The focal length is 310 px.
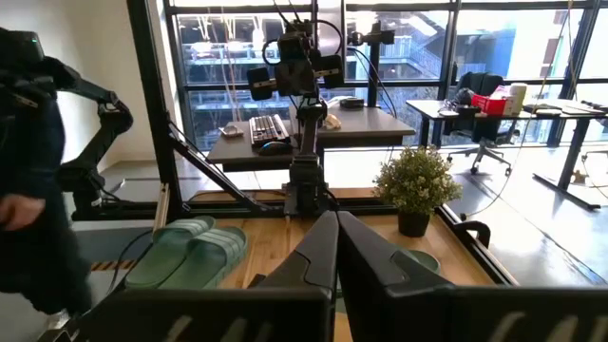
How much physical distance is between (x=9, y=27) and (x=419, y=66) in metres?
3.58

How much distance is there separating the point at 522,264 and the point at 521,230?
1.642ft

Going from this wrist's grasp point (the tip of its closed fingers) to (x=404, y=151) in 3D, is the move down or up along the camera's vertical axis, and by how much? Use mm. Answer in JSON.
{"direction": "up", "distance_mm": 65}

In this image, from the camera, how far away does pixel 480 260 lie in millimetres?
660

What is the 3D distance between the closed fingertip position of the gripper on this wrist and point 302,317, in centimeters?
7.5

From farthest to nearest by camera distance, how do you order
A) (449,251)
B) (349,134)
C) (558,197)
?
(558,197)
(349,134)
(449,251)

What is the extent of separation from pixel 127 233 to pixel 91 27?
2934mm

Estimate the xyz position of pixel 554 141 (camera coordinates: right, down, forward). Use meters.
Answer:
(2.880, -0.356, 3.600)

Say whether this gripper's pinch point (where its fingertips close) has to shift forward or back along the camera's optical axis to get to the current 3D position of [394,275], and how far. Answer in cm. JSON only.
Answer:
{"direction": "back", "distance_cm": 4.6}

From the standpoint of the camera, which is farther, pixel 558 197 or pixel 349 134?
pixel 558 197

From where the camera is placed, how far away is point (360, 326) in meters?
0.08

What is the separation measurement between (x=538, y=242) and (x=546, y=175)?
4.698 ft

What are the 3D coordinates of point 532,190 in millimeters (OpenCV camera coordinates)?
(2292, 199, 3151)

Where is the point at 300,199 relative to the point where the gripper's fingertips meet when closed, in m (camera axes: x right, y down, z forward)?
(-0.037, 0.057, 0.729)

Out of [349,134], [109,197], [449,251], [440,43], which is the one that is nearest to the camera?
[449,251]

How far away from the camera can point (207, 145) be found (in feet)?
12.00

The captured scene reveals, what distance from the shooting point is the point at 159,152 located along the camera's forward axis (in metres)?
0.76

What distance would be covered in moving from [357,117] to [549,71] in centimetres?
339.0

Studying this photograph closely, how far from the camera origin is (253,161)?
111.8 centimetres

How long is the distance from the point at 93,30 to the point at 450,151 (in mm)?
3937

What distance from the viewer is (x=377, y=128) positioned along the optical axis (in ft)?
3.96

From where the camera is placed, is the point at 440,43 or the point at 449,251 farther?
the point at 440,43

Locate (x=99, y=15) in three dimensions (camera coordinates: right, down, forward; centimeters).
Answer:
(-192.0, -141.3, 276.9)

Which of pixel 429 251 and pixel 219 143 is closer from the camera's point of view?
pixel 429 251

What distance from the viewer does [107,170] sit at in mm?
3420

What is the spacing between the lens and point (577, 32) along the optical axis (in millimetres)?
3349

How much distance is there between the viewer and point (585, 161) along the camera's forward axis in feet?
10.87
